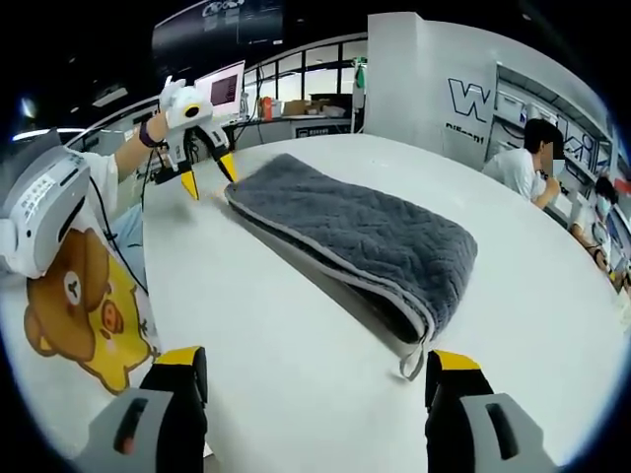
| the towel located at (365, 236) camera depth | 214mm |
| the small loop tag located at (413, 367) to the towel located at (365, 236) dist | 137mm |
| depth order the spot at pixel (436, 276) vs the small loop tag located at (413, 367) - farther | The spot at pixel (436, 276) |
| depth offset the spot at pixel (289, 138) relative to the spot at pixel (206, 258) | 1776mm |
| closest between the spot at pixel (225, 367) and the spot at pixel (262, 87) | The spot at pixel (225, 367) |
